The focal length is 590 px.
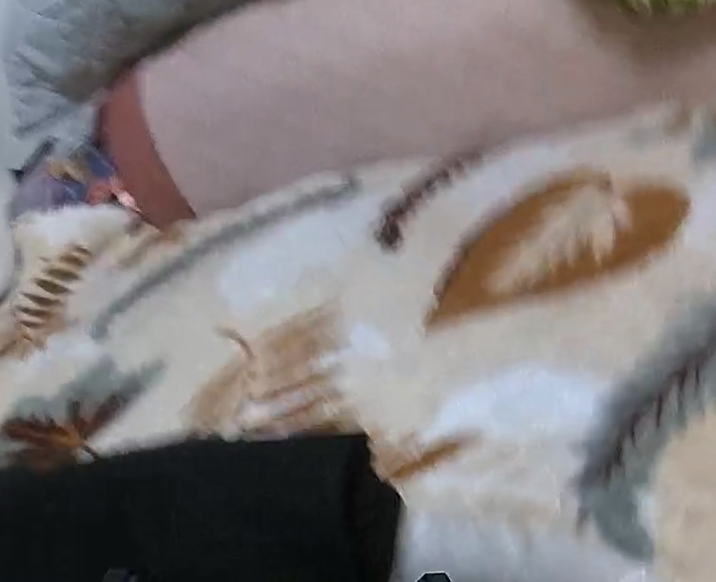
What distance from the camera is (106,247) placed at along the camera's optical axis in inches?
22.97

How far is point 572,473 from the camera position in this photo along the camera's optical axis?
0.620 feet

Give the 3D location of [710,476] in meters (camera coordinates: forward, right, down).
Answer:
(0.165, 0.122, 0.053)

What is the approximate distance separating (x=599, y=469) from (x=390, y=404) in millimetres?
95

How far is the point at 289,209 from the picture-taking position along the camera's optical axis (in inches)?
18.39

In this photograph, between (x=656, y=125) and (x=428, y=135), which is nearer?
(x=656, y=125)

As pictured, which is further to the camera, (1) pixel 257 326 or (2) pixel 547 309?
(1) pixel 257 326

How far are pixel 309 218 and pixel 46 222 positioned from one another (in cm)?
37.2

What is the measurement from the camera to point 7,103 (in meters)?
0.910

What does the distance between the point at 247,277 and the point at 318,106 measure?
0.634 feet

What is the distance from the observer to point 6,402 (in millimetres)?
386

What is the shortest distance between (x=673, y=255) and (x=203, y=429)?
253mm

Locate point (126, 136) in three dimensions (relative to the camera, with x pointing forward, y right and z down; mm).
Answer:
(586, -239, -177)

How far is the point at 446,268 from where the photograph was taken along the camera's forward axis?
316 millimetres

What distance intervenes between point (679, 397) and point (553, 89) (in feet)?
1.018

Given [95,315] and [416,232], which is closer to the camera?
[416,232]

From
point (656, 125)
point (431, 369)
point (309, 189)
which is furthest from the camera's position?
point (309, 189)

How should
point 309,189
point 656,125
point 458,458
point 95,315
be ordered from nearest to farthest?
point 458,458
point 656,125
point 95,315
point 309,189

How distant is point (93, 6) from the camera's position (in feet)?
1.611

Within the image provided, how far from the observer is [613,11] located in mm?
385

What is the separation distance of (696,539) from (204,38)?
1.789ft

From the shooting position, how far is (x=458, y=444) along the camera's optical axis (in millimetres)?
218

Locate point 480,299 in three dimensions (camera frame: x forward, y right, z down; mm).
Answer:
(285, 60, 2)
